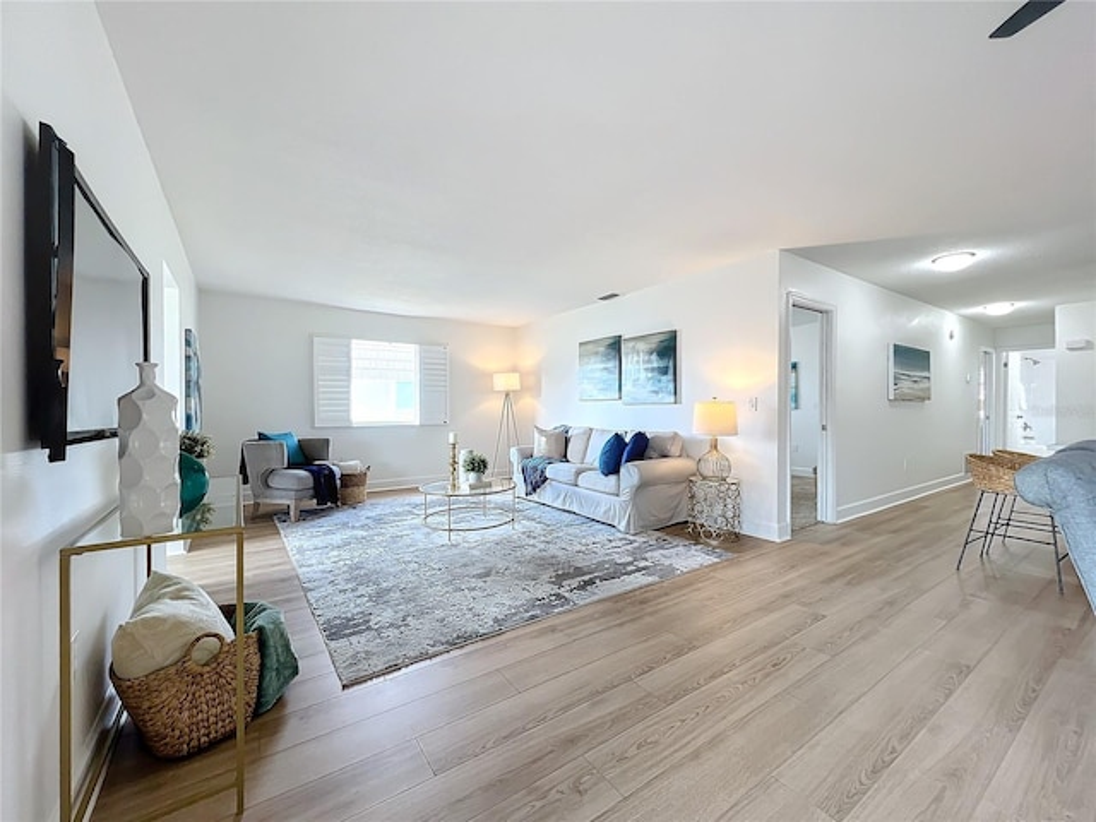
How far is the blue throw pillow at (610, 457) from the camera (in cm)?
424.6
